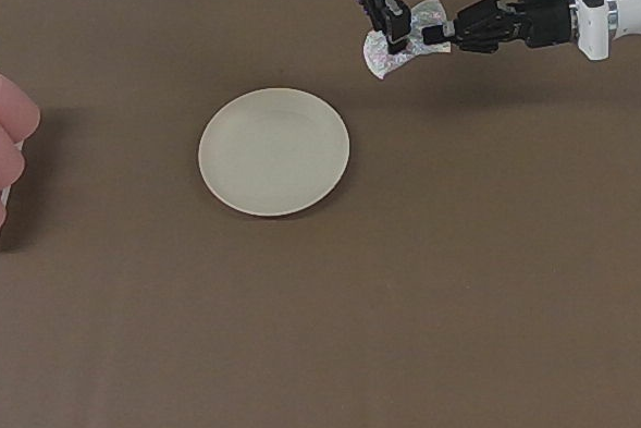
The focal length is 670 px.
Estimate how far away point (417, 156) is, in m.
1.039
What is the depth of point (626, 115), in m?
1.082
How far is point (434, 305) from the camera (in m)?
0.899
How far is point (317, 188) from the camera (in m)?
0.991
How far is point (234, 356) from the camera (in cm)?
85.7
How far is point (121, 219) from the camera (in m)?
0.964
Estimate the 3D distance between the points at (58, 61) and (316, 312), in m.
0.627
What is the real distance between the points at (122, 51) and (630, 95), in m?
0.860
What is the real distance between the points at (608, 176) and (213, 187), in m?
0.594
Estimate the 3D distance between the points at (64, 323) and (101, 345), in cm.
6.2
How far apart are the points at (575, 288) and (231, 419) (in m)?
0.482
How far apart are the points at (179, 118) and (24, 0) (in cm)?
40.9
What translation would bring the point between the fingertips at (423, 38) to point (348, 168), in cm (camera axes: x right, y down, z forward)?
-10.0, 17.7, 16.5
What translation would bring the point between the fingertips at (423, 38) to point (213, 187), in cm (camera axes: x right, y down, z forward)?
-29.7, 20.3, 13.4
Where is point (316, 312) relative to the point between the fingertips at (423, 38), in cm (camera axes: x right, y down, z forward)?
-14.0, 35.9, 4.4
